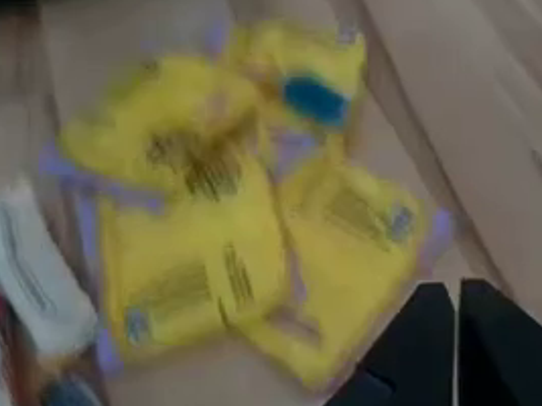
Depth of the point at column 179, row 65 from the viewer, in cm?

~30.8 centimeters.

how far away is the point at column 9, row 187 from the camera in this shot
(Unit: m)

~0.302 meters.

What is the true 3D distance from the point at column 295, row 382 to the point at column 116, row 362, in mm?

~64 millimeters.

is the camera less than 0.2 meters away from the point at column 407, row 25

No.

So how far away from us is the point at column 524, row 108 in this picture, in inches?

~10.8 inches.

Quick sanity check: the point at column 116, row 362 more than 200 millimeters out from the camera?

Yes.

